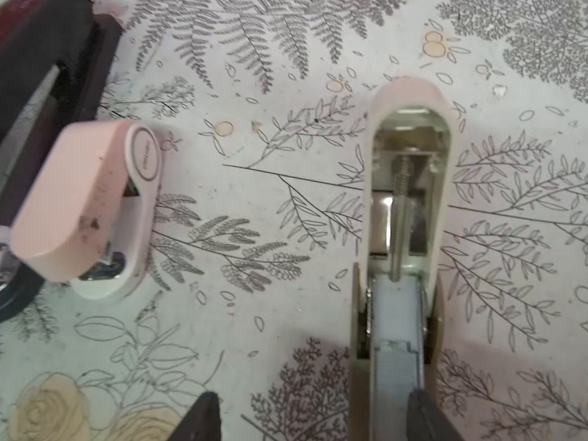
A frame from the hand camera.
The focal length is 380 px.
Toward which side of the image, left or right, must the cream stapler near (396,304) move to be horizontally centred?
Answer: left
To get to the cream stapler near (396,304) in this view, which way must the small pink stapler near (81,225) slide, left or right?
Answer: right
To place the cream stapler near (396,304) at the small pink stapler near (81,225), would a person move it down or up in the picture?
Answer: up
